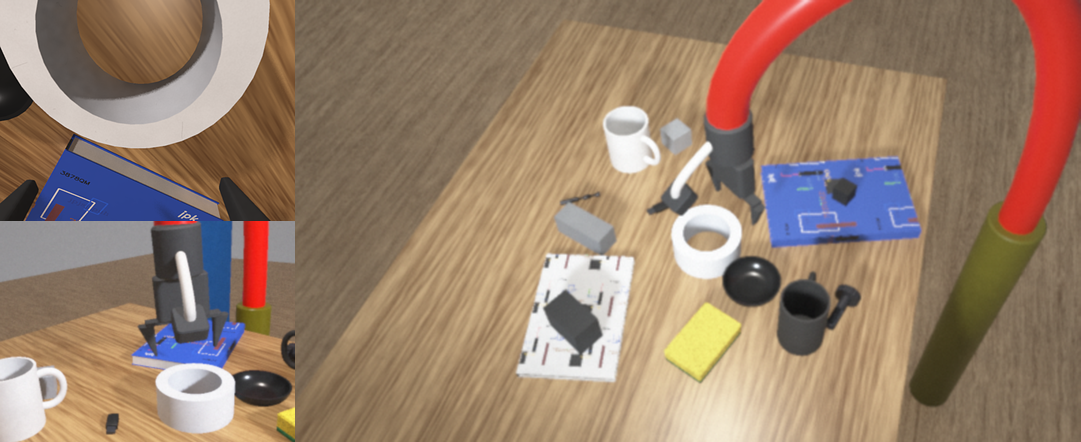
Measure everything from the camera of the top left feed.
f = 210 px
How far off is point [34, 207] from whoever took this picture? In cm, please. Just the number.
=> 20.7
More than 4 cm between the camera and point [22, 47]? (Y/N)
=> Y
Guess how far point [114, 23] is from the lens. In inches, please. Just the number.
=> 4.9
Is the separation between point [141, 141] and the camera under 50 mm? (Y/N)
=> N
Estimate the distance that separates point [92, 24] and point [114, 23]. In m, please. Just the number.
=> 0.014
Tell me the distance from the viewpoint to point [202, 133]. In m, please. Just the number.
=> 0.168
